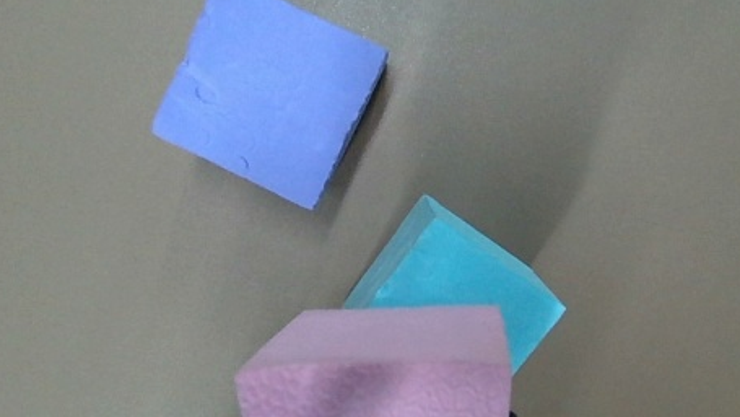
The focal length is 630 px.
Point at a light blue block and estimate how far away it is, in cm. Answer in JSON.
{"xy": [439, 261], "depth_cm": 21.9}
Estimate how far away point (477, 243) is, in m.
0.229
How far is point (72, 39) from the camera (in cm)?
25.3
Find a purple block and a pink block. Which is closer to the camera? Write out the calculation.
Purple block: pixel (269, 93), depth ≈ 20.5 cm
Pink block: pixel (378, 408), depth ≈ 13.6 cm
Comparison: 13.6 < 20.5
Closer: pink block
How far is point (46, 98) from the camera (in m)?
0.256
